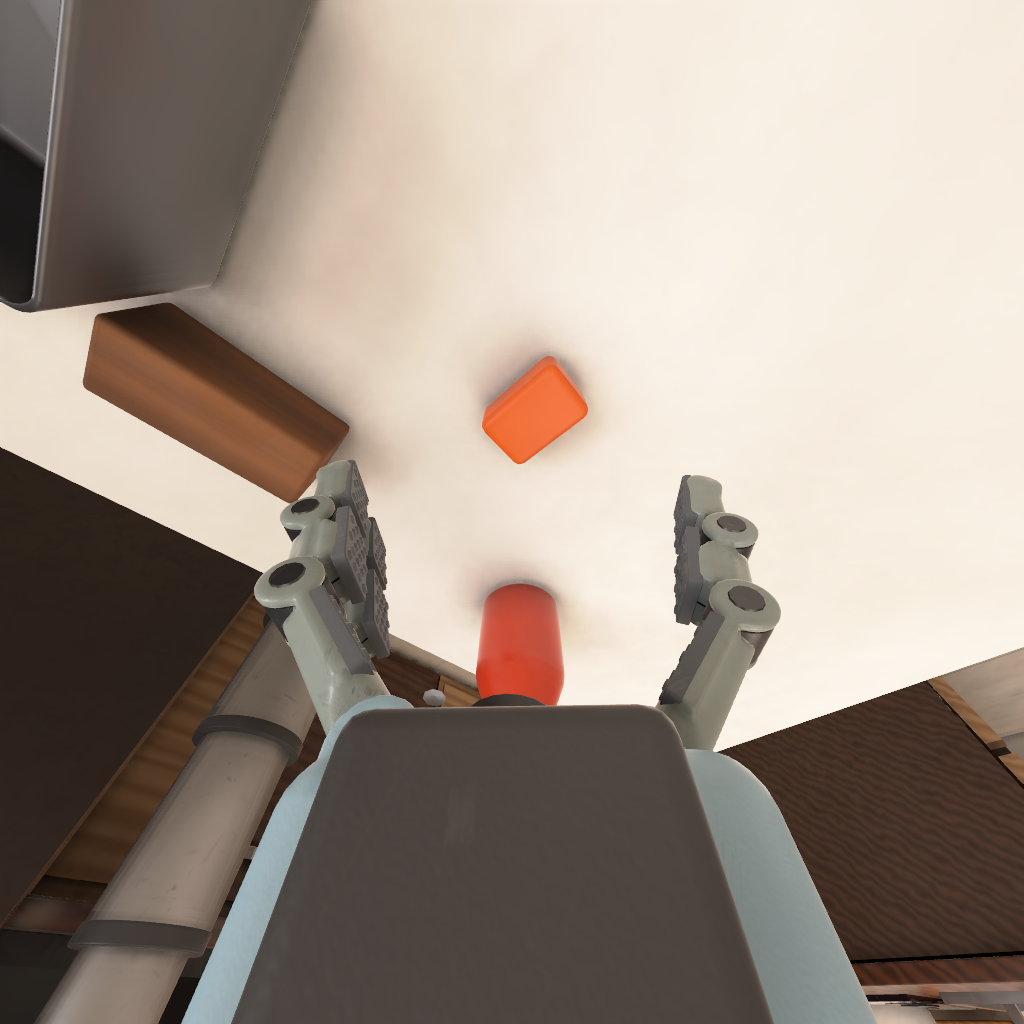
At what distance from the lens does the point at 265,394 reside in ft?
0.74

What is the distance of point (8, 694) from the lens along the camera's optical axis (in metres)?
0.67

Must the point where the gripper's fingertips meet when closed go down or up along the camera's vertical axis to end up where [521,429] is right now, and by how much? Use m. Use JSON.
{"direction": "up", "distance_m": 0.048}

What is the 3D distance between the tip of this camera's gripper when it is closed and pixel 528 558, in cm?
20.0

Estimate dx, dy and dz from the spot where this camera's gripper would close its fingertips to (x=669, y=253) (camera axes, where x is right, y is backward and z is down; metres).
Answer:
(0.083, -0.058, -0.138)

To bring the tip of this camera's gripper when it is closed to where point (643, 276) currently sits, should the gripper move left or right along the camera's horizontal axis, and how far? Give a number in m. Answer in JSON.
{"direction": "right", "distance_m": 0.071}

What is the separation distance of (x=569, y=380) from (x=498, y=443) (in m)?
0.06

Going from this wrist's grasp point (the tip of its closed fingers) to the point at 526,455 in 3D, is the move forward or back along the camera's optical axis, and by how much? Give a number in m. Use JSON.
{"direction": "forward", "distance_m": 0.097}

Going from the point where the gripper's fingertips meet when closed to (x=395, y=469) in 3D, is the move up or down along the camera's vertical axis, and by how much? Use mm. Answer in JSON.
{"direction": "up", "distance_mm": 29}

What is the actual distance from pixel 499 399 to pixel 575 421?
0.05 metres

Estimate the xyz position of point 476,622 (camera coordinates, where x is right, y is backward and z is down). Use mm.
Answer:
(-38, -395, 118)

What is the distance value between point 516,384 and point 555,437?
0.04 m

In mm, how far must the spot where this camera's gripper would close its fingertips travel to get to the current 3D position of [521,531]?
177

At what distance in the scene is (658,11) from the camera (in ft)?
0.51

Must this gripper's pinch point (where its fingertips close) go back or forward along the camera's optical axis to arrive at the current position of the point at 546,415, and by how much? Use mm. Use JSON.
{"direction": "forward", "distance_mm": 81}

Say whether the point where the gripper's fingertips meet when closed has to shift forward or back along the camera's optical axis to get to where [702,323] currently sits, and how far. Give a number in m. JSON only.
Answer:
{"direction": "forward", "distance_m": 0.078}

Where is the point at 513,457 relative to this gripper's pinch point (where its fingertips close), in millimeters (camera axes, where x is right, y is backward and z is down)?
(-3, -98, -32)

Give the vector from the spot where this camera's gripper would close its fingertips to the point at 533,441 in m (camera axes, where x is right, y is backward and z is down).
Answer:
(0.010, -0.091, -0.041)

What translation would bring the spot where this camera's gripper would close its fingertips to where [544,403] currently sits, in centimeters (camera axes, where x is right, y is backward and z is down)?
(1.6, -7.6, -6.1)

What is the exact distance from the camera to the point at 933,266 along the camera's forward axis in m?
0.21
